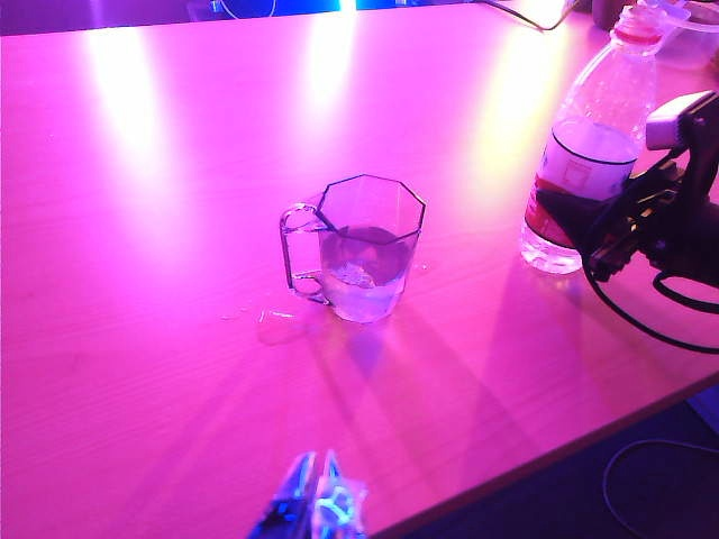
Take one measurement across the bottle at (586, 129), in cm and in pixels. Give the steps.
Real span ~ 6.8 cm
Endpoints: (556, 114), (637, 154)
Span in the image = sqrt((637 - 556)**2 + (154 - 114)**2) = 90 px
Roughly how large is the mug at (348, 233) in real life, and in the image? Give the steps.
Real span ~ 11.1 cm
Endpoints: (328, 305), (365, 174)
Span in the image = sqrt((365 - 328)**2 + (305 - 174)**2) = 136 px
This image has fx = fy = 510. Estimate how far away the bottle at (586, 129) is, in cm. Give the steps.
Distance = focal length * real span / span in the image = 510 * 6.8 / 90 = 38.5 cm
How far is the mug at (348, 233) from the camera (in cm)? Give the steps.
Distance = focal length * real span / span in the image = 510 * 11.1 / 136 = 41.6 cm
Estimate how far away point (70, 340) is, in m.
0.393
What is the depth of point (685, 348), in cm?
44.5
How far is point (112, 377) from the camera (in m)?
0.375
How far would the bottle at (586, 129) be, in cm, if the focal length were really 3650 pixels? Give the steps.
Distance = focal length * real span / span in the image = 3650 * 6.8 / 90 = 275.8 cm
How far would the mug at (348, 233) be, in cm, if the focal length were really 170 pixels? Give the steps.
Distance = focal length * real span / span in the image = 170 * 11.1 / 136 = 13.9 cm
